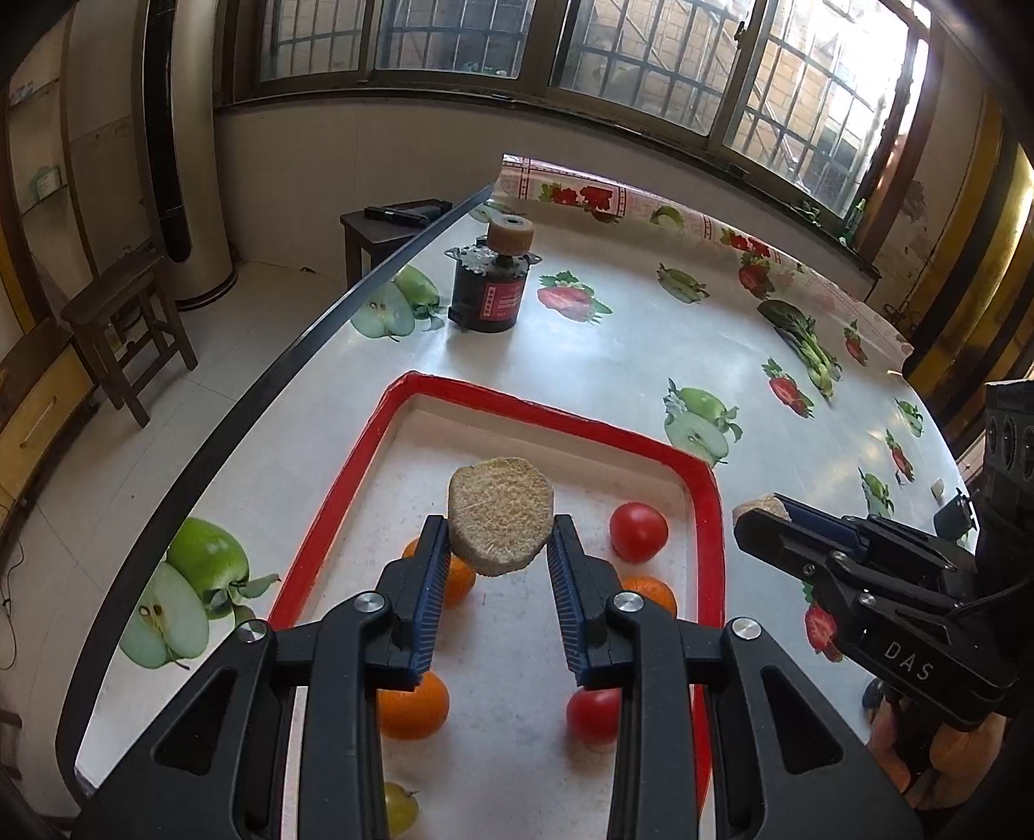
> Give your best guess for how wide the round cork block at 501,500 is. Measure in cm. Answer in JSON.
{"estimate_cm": 3.0}
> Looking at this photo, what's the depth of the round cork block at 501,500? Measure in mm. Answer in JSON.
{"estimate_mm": 112}
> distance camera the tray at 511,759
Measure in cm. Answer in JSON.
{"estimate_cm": 13.3}
